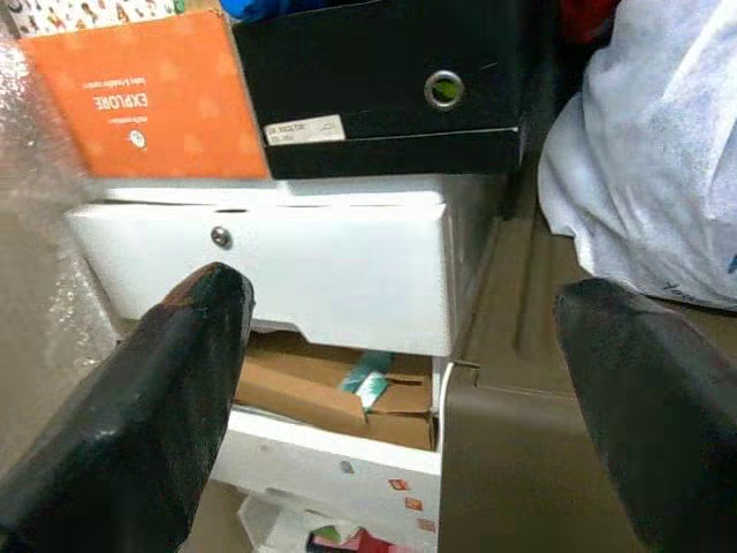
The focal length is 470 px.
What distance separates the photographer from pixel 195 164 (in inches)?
15.53

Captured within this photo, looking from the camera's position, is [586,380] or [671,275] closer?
[586,380]

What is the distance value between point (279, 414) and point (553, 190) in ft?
1.28

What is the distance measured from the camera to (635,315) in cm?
7.5

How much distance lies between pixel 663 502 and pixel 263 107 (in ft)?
1.07

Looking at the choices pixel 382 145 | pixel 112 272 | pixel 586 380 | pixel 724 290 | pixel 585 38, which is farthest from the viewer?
pixel 112 272

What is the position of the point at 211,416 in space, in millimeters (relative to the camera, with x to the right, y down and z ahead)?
(-25, 23, 75)

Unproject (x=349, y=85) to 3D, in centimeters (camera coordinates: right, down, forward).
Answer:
(-1.2, -11.9, 30.0)

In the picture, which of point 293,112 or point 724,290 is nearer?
point 724,290

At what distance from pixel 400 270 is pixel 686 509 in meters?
0.31

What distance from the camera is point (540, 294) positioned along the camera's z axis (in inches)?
11.17

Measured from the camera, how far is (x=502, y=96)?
27.3cm

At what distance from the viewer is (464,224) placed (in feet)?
1.22

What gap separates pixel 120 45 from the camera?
35.7cm

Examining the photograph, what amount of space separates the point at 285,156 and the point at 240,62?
7.1 centimetres

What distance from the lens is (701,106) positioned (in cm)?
23.1

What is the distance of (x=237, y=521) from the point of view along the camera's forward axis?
30.78 inches

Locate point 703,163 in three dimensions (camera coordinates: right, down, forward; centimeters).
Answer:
(16.4, -5.3, 22.8)

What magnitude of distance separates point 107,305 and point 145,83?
0.25 metres

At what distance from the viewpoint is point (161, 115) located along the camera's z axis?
0.38 meters

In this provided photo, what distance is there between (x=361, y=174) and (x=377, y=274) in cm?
8.4

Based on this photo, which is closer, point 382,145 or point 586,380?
point 586,380

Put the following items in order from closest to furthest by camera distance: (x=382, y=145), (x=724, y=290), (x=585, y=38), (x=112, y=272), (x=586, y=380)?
(x=586, y=380) < (x=724, y=290) < (x=382, y=145) < (x=585, y=38) < (x=112, y=272)
